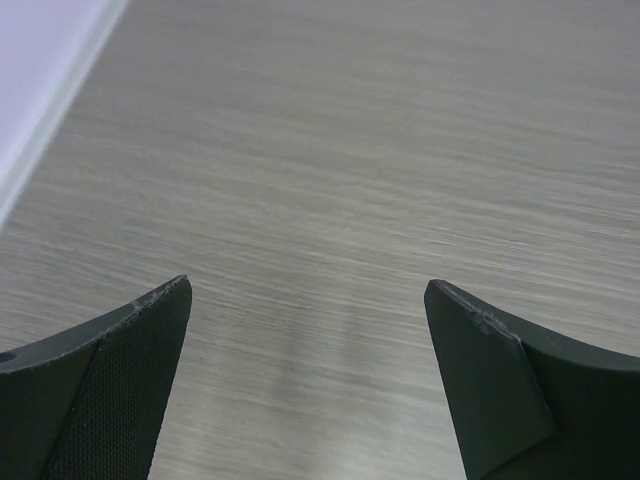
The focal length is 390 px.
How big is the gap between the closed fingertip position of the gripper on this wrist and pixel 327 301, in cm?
12.5

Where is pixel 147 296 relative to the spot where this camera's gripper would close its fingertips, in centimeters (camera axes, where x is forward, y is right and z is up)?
(-2.5, -5.2, 0.1)

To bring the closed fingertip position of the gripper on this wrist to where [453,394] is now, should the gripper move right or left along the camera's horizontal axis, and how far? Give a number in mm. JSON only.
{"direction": "right", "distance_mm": 46}

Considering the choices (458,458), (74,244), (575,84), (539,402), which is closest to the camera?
(539,402)

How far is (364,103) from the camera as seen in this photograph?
0.338 m

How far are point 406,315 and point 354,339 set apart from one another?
0.131 ft

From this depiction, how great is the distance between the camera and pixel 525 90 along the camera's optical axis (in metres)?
0.349

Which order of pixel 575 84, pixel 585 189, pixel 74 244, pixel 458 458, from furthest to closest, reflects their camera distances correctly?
pixel 575 84 → pixel 585 189 → pixel 74 244 → pixel 458 458

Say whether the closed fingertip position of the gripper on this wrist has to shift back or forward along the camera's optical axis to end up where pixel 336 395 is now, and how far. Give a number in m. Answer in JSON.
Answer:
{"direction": "forward", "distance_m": 0.100}

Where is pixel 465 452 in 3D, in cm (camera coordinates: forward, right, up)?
(11.6, 4.3, -6.3)

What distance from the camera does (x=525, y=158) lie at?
0.322 m

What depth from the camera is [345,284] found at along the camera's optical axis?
277 millimetres

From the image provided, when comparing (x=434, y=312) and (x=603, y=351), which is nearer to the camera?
(x=603, y=351)

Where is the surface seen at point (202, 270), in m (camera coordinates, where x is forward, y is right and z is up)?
(0.277, -0.084, -0.020)

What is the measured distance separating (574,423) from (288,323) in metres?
0.209

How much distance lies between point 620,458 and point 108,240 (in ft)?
0.990

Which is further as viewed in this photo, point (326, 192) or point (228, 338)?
point (326, 192)

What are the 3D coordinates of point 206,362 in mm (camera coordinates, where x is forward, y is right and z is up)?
(254, -74, -78)

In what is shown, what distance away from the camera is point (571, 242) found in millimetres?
295

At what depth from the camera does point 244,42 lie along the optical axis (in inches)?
14.18

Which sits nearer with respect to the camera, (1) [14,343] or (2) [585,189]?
(1) [14,343]

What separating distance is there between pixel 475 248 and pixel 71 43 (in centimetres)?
39.7

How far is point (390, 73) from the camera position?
1.153 ft

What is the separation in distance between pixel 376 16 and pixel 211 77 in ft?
0.563

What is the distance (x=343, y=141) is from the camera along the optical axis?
0.322 m

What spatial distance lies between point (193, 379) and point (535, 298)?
9.47 inches

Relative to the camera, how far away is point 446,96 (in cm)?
34.4
